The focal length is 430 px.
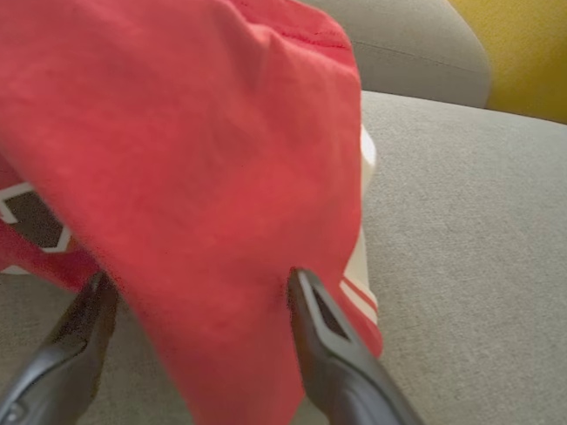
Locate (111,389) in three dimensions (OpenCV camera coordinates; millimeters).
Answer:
(-70, 74, 170)

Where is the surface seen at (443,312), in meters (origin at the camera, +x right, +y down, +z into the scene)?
(0.097, 0.062, 0.292)

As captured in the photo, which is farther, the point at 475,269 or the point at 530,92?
the point at 530,92

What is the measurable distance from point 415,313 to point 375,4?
18.69 inches

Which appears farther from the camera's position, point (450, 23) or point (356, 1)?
point (450, 23)

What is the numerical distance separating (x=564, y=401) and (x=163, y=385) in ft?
0.804

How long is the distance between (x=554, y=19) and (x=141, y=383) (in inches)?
30.86

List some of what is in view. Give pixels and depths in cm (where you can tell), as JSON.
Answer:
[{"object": "clothing", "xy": [129, 100]}, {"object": "seat", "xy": [512, 293], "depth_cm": 32.7}]

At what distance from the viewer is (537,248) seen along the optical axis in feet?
1.121

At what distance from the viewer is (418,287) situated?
0.294m

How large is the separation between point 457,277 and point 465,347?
0.168ft

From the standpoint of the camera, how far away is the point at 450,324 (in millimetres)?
288

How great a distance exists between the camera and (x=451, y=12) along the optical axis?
748 mm

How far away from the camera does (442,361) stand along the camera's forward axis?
26.7cm

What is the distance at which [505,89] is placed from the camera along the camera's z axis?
0.756 m

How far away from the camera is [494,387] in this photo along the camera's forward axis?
27.3cm

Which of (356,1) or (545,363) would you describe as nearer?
(545,363)

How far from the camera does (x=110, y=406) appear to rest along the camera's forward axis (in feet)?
0.546
